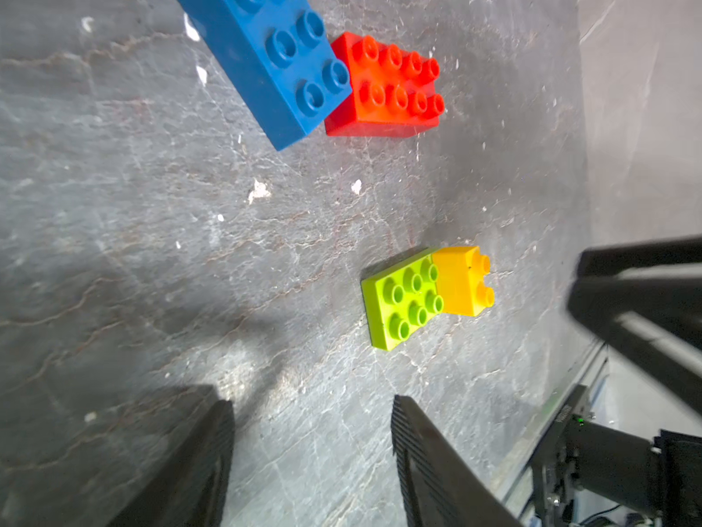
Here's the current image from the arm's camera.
Operator: Which way should the yellow brick @ (459, 282) slide to reach the farther side edge of the photo, right or left?
[a] right
[b] left
Robot: [b] left
Operator: Which side of centre would the yellow brick @ (459, 282) appear on in a copy of this photo wrongly mirrored left-to-right twice, right or left?
[a] right
[b] left
Robot: [a] right
